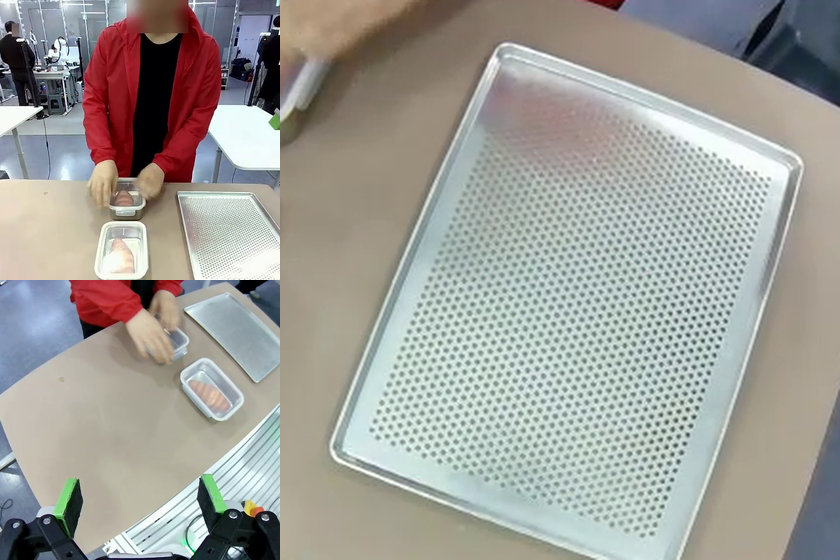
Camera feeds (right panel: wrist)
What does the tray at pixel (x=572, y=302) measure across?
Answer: 310 millimeters wide.
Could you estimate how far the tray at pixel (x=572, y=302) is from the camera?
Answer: Estimated at 581 millimeters.
